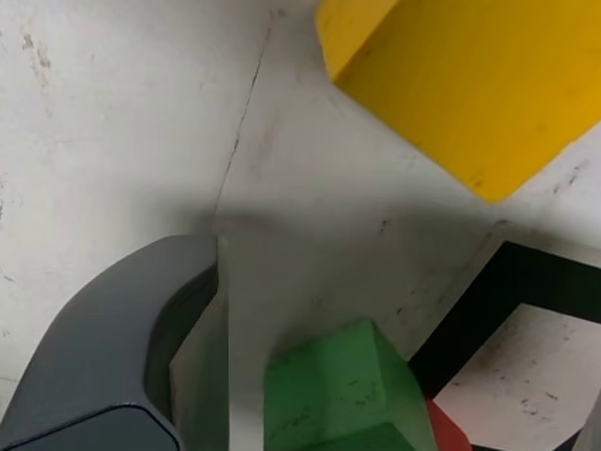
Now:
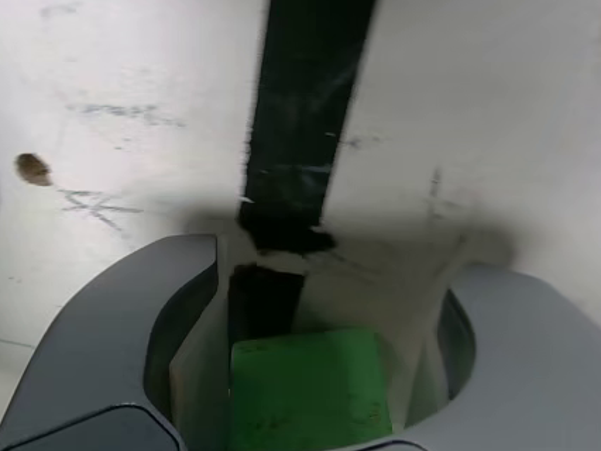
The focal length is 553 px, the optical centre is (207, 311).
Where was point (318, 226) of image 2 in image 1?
out of view
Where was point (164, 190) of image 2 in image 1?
out of view
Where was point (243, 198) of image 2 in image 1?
out of view
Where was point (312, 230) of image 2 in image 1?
out of view
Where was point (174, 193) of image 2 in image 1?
out of view
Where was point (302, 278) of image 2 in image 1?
out of view
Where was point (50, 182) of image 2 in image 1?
out of view
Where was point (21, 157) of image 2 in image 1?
out of view
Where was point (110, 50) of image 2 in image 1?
out of view
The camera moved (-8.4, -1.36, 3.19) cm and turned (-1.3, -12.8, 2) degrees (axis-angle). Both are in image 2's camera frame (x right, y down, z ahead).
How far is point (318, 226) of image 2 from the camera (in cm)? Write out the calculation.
In image 1: out of view, so can't triangulate
Estimated depth ≈ 13.3 cm
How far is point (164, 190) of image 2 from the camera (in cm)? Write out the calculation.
In image 1: out of view, so can't triangulate
Estimated depth ≈ 13.5 cm
